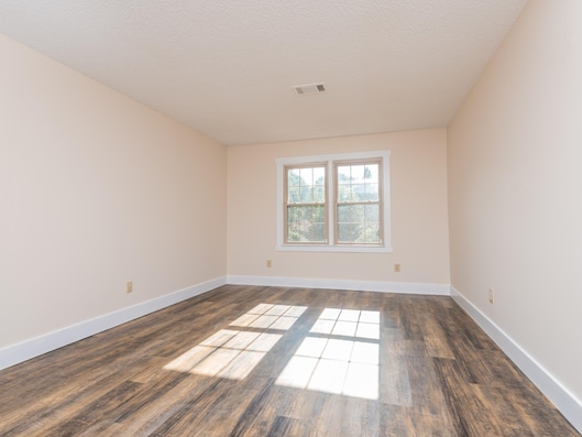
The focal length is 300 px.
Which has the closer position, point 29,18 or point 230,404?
point 230,404

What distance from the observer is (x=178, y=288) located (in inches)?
158

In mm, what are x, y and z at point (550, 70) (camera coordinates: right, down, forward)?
(1435, -814, 1545)

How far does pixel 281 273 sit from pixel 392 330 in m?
2.42

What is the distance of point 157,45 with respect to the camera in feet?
7.60

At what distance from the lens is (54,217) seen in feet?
8.46

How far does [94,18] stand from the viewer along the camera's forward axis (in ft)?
6.70

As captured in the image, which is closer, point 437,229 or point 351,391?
point 351,391

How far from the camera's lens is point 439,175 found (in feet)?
13.8

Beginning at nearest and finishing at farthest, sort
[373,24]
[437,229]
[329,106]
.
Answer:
[373,24] < [329,106] < [437,229]

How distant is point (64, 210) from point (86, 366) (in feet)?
4.23

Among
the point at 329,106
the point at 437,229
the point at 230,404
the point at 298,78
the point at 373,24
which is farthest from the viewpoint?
the point at 437,229

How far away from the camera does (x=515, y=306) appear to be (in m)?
2.05

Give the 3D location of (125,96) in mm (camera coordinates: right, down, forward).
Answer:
(-1743, -1302, 3254)

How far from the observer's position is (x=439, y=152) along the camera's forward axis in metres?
4.20

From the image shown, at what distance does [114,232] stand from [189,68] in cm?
178

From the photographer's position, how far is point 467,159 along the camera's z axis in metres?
3.18

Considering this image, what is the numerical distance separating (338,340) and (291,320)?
2.25 ft

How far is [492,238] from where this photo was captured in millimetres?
2473

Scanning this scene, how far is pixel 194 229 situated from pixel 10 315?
2.25 metres

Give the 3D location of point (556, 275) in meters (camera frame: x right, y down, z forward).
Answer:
(1.45, 0.31, 1.54)

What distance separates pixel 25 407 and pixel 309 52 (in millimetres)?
2923
